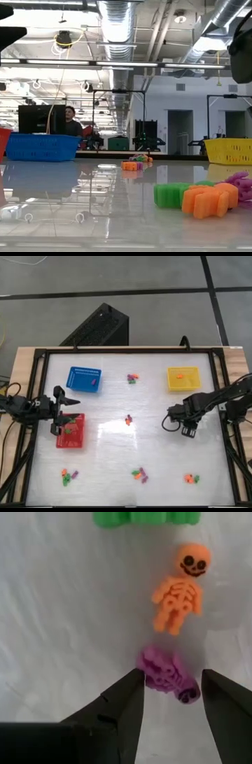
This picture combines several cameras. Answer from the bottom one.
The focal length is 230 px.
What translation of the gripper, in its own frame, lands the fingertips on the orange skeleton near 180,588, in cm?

0.0 to the right; 4.4 up; 1.2 back

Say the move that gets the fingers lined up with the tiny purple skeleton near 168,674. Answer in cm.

0.3 to the left; 0.7 up

